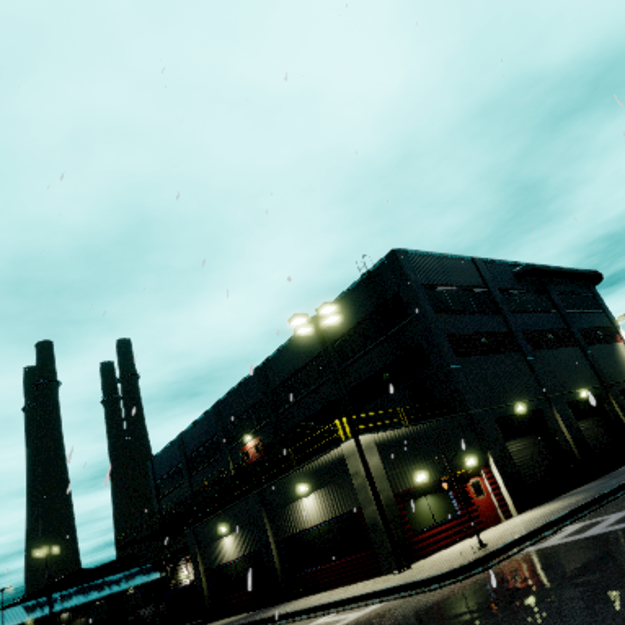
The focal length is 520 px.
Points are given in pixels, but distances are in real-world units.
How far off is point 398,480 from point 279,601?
29.2 feet

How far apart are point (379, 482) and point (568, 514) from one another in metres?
6.71

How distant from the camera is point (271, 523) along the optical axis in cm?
2673

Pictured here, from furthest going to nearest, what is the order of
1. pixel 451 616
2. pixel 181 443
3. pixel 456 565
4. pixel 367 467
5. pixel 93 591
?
pixel 93 591
pixel 181 443
pixel 367 467
pixel 456 565
pixel 451 616

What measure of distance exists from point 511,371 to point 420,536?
13.5m

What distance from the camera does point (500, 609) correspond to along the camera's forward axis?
31.9 ft

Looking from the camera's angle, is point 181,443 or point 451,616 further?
point 181,443

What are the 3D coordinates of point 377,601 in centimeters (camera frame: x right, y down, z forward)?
(187, 823, 1598)

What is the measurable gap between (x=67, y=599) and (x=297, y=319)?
8072cm

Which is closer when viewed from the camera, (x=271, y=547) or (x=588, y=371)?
(x=271, y=547)

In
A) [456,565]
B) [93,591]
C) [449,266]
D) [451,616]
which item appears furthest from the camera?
[93,591]

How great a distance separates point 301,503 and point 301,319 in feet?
29.0

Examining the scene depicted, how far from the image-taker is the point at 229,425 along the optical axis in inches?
1795

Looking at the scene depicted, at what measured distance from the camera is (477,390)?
28.6m

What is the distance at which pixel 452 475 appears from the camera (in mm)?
17424

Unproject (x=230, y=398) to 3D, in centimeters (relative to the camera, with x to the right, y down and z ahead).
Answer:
(-693, 725, 4541)

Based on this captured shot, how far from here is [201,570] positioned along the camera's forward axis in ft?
105

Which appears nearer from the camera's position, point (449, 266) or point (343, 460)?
point (343, 460)

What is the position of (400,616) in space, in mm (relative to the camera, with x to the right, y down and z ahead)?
(2009, 6866, 12722)

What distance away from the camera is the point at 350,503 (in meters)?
22.4

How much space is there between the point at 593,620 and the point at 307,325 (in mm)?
16778

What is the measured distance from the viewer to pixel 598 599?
317 inches

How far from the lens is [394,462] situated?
22.7m
